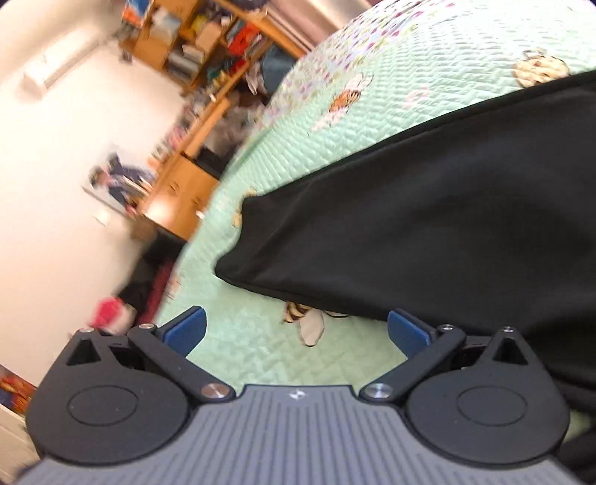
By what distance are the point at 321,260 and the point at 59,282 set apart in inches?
72.10

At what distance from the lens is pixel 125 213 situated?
1.63 m

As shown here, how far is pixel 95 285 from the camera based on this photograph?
1445mm

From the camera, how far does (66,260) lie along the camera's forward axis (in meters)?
1.33

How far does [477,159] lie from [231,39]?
2073 mm

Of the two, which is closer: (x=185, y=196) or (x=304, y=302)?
(x=304, y=302)

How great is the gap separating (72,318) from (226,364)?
5.364 feet

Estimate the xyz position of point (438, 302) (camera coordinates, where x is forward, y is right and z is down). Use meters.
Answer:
(0.189, 0.107, 0.044)

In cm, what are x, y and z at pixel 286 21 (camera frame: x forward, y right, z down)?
(155.1, -8.1, -162.9)

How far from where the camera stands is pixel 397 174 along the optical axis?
295mm

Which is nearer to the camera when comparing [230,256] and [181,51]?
[230,256]

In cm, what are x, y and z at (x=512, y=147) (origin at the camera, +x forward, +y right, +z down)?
(18.6, 19.7, -8.9)

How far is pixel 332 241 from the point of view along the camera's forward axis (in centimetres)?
32.3

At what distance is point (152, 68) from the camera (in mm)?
1895

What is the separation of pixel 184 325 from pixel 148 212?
1.34 m

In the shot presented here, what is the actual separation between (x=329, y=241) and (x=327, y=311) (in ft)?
0.28

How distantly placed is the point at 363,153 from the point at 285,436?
0.38 meters

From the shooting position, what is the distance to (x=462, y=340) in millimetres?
75

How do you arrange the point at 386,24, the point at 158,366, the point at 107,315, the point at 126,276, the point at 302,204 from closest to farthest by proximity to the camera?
1. the point at 158,366
2. the point at 302,204
3. the point at 386,24
4. the point at 107,315
5. the point at 126,276

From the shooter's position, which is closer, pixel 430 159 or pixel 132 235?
pixel 430 159

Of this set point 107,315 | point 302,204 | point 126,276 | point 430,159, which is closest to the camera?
point 430,159

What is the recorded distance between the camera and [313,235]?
358 millimetres

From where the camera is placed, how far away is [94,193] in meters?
1.51
